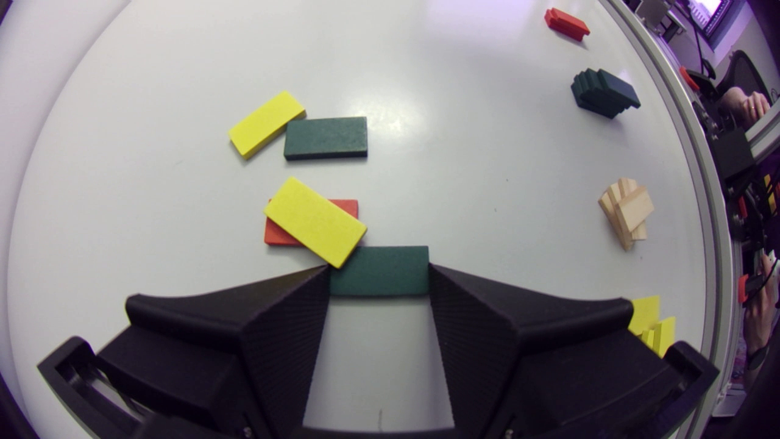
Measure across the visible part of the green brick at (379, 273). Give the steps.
Physical size ≈ 2.3 cm
Edge pixels: (379, 247), (379, 296)
Apparent size = 296 - 247 = 49 px
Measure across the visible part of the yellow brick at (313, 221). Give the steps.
Physical size ≈ 2.0 cm
Edge pixels: (300, 241), (328, 200)
Apparent size = sqrt((328 - 300)^2 + (241 - 200)^2) = 50 px
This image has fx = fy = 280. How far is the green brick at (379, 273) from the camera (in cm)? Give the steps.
Depth = focal length * physical size / apparent size = 280 * 2.3 / 49 = 13.1 cm
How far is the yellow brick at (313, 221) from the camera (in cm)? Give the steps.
Depth = focal length * physical size / apparent size = 280 * 2.0 / 50 = 11.2 cm
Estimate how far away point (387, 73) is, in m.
0.156
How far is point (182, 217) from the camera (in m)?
0.122
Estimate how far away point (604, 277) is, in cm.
11.5
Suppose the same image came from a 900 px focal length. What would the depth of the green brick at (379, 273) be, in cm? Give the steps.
Depth = focal length * physical size / apparent size = 900 * 2.3 / 49 = 42.2 cm
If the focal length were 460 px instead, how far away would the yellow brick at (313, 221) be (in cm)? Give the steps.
Depth = focal length * physical size / apparent size = 460 * 2.0 / 50 = 18.4 cm
